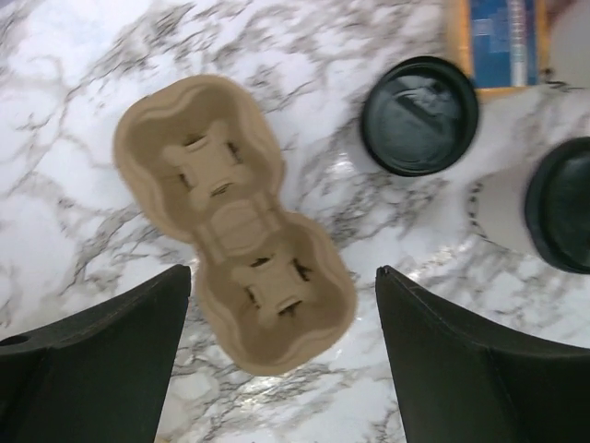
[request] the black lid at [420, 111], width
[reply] ~0.097 m
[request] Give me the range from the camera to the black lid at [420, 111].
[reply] ~0.298 m
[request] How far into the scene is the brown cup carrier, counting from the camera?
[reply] ~0.290 m
